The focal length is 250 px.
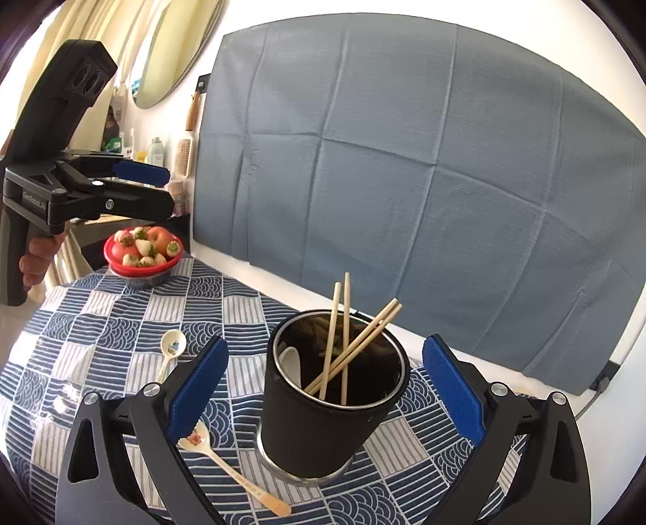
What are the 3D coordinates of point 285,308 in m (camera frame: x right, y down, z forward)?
(-0.068, 0.074, 0.461)

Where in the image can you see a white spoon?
[292,363]

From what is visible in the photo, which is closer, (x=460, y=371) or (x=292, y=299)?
(x=460, y=371)

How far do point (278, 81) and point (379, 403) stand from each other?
55.8 centimetres

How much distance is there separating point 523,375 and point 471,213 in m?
0.369

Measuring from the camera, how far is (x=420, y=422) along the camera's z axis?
0.279 metres

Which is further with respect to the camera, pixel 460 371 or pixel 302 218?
pixel 302 218

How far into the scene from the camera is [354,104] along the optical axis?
36.4cm

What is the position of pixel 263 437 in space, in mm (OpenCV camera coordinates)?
(-58, 168, 203)

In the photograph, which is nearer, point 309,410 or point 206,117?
point 309,410

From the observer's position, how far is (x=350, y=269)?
469mm

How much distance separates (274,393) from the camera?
15.0 cm

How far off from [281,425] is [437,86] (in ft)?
1.607

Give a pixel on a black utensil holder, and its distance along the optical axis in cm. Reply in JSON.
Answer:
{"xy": [323, 412], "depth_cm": 12.8}

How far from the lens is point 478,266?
14.10 inches

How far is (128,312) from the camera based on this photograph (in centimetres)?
33.7

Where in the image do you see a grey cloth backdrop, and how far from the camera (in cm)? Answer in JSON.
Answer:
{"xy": [403, 161], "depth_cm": 36.3}

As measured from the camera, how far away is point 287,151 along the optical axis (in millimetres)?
446

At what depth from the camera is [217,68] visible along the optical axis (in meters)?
0.450

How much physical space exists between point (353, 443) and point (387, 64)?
51.9 cm
